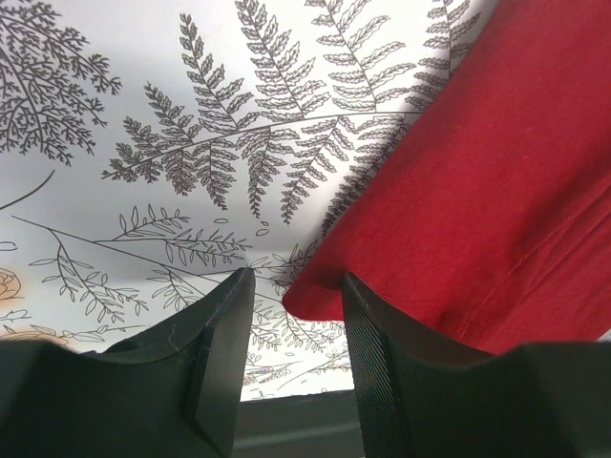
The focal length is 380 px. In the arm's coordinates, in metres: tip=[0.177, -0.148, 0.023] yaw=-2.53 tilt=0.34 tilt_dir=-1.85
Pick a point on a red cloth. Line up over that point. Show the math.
Red cloth: pixel (478, 231)
Where the gripper would land: (287, 259)
Offset right in the picture ~ 0.084 m
Offset up in the picture ~ 0.005 m
Picture right, in the arm's axes = (cos(yaw), sin(yaw)) = (cos(-2.53), sin(-2.53)) = (-0.819, -0.574)
Picture up, in the arm's axes = (-sin(yaw), cos(yaw)) = (0.574, -0.819)
Move = offset right * picture right + offset up * picture up = 0.084 * (-0.819, -0.574) + 0.005 * (0.574, -0.819) = (-0.066, -0.052) m
Goal = tip + move = (0.177, -0.148) + (-0.066, -0.052) = (0.111, -0.200) m
Length of the move = sqrt((-0.066)**2 + (-0.052)**2) = 0.084 m
Already lined up (within 0.02 m)? 0.084 >= 0.02, so no
